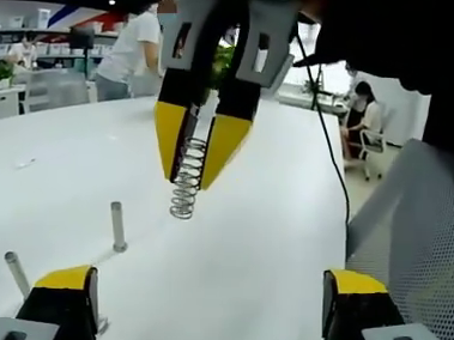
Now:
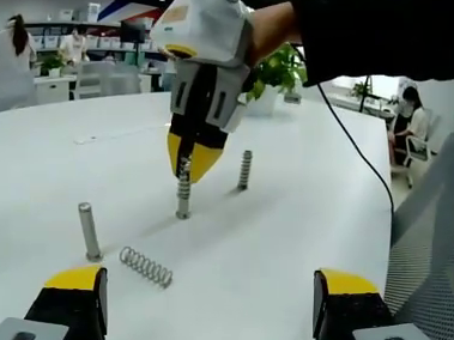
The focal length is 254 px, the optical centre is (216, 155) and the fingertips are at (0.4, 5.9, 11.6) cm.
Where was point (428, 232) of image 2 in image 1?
[386, 247]
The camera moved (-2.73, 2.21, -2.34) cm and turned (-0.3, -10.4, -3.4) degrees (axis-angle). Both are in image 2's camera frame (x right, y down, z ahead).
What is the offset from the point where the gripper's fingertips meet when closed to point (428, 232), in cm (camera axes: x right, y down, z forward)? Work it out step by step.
Match in image 1: (386, 247)
Lens distortion: noticeable, but triangulation still works here
Corrected for the turn = (386, 247) rotated by (0.3, 10.4, 3.4) degrees = (455, 273)
Parallax in y = 273 - 232 = 41 px
Pixels from centre = 273 - 155 = 118 px
Depth = (focal length * move down - pixels from centre * move ahead) / parallax = (254 * 2.21 - 118 * (-2.34)) / 41 = (561.34 - (-276.12)) / 41 = 837.46 / 41 = 20.4 cm
Right of the camera: about 24.2 cm
Down from the camera: about 8.9 cm
Offset = (right, down, depth) - fingertips = (24.2, 8.9, 20.4) - (0.4, 5.9, 11.6) = (23.8, 3.0, 8.8) cm
Between the fingers? no
